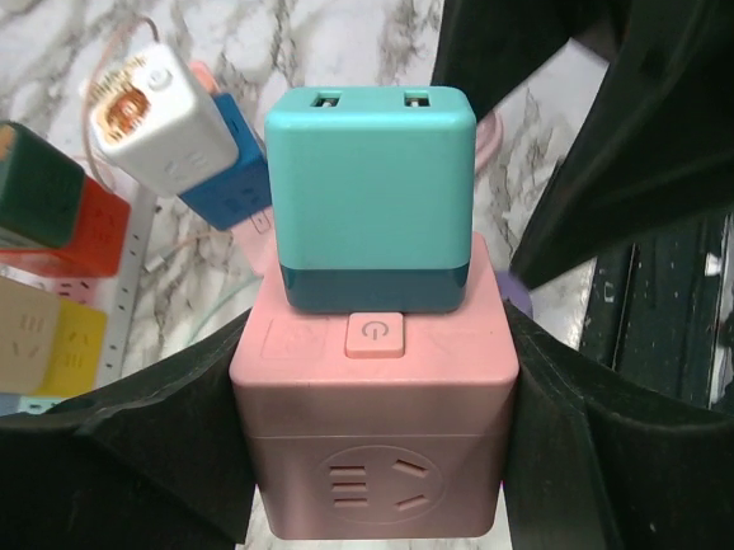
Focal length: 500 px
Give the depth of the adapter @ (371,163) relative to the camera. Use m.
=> The distance from the camera to the adapter @ (371,163) is 0.092 m.
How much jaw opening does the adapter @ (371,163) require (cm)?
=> To fit around the adapter @ (371,163), the fingers should spread 3.8 cm.
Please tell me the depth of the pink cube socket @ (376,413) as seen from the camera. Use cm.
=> Relative to the camera, the pink cube socket @ (376,413) sits at a depth of 9.9 cm.
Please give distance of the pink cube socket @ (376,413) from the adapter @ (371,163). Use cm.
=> In the real scene, the pink cube socket @ (376,413) and the adapter @ (371,163) are separated by 4.9 cm, point to point.
